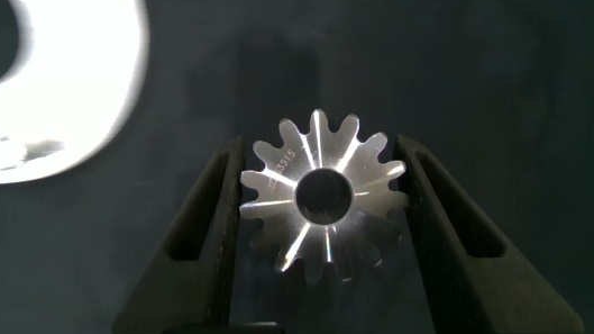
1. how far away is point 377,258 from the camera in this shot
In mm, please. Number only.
103
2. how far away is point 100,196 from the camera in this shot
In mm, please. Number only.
178
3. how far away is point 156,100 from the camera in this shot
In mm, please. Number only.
169
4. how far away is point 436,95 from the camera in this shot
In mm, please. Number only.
178
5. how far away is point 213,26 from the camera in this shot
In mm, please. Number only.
163
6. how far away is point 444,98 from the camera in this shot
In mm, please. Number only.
179
